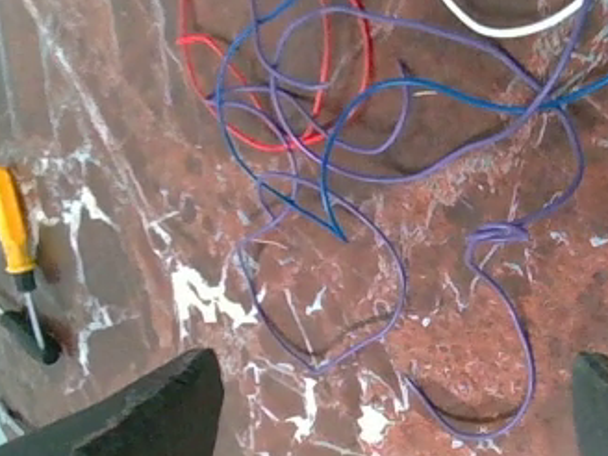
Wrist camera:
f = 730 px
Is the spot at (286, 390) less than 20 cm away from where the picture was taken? nope
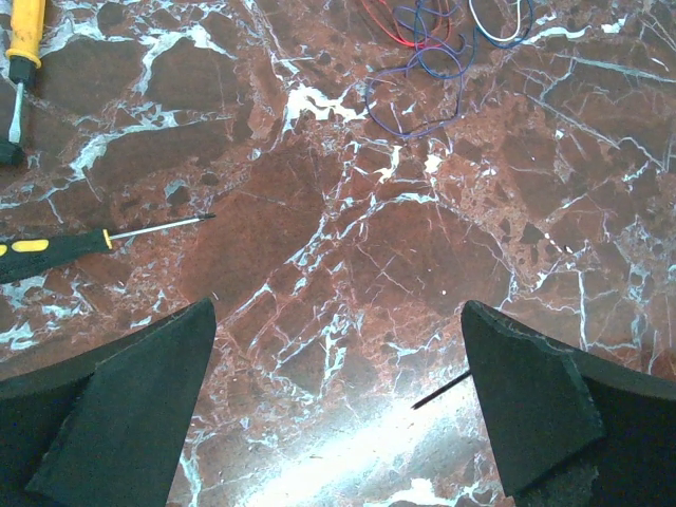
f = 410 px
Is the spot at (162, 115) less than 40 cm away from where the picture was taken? yep
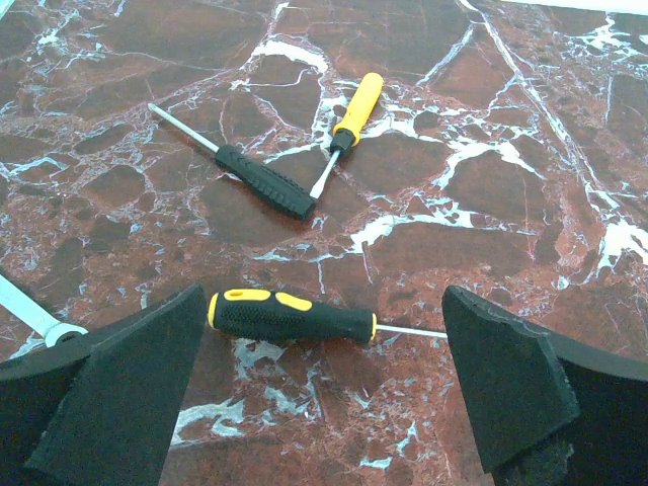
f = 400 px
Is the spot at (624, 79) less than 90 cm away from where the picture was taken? yep
